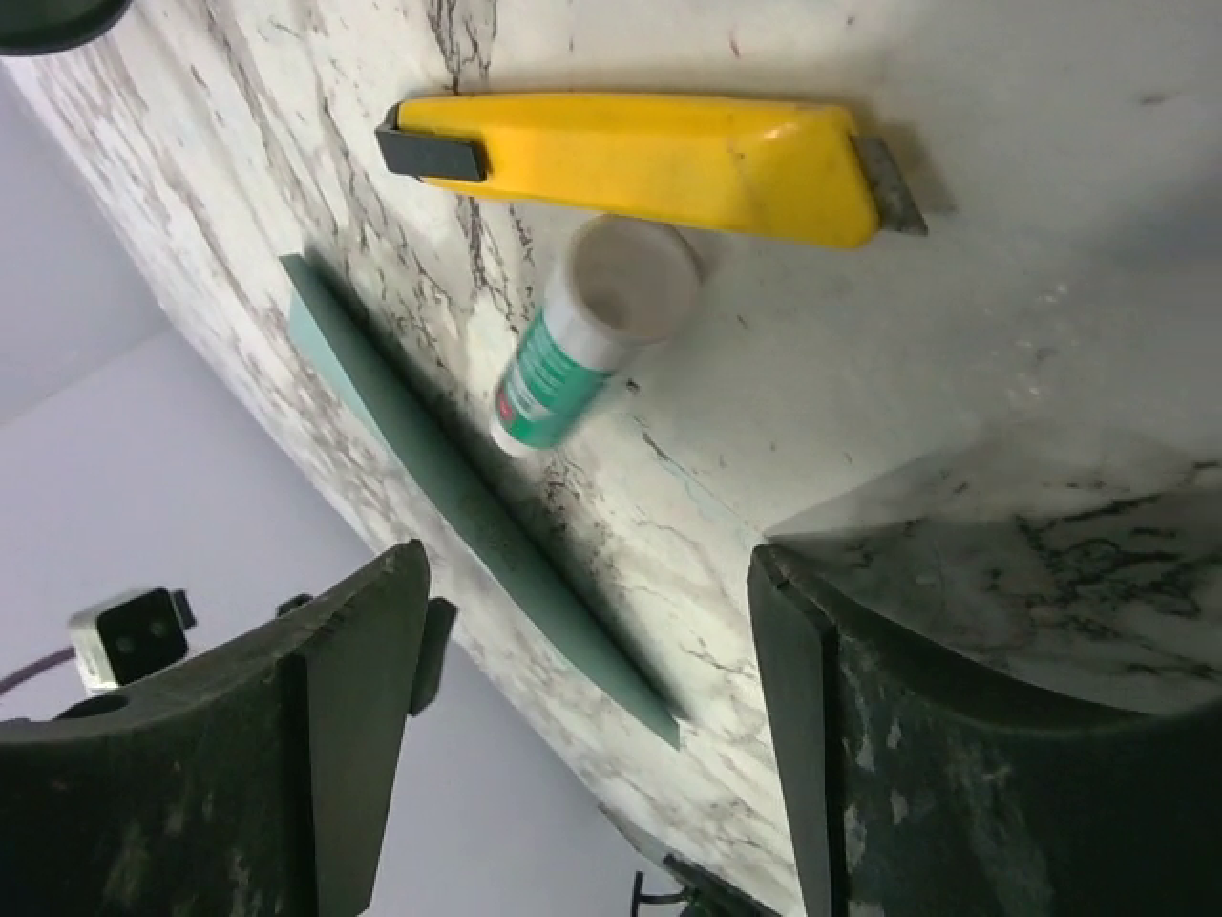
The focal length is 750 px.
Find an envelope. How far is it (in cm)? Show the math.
Location: (461, 497)
Edges: (453, 524), (491, 493)
Span in the image = sqrt((491 - 453)^2 + (524 - 493)^2) = 49 px
True span: about 1.8 cm
Distance from the camera = focal length * true span / span in the image = 750 * 1.8 / 49 = 27.6 cm
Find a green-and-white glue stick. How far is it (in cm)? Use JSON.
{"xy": [583, 335], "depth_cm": 10.9}
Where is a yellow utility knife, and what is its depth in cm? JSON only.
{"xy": [650, 161], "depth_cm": 8.7}
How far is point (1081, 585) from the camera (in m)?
0.093
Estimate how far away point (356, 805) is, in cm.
10.9
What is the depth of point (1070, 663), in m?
0.104
